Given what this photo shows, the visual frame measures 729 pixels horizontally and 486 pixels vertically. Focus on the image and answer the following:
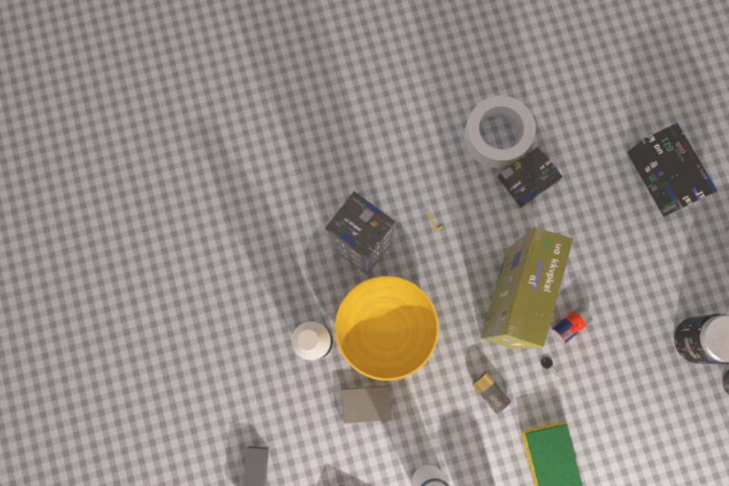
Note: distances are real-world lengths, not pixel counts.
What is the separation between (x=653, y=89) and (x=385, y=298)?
603 mm

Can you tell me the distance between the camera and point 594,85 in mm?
1242

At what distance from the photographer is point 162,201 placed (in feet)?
3.992

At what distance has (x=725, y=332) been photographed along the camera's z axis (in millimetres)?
1065

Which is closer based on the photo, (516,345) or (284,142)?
(516,345)

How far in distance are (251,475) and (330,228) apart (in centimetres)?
42.8

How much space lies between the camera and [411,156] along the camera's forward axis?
1225 mm

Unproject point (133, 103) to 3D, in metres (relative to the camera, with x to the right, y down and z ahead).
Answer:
(-0.411, -0.248, 1.246)

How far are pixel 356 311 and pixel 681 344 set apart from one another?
1.742ft

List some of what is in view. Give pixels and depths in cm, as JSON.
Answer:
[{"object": "battery", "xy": [491, 392], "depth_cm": 112.6}]

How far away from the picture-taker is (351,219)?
100.3cm

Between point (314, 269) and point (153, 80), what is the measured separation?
1.469 feet

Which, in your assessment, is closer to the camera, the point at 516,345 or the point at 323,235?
the point at 516,345

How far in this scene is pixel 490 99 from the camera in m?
1.190

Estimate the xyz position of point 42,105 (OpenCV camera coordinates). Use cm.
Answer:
(-57.4, -24.5, 124.8)

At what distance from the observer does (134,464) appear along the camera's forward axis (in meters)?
1.147

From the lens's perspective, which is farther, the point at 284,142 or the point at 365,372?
the point at 284,142

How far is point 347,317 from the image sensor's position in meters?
1.156
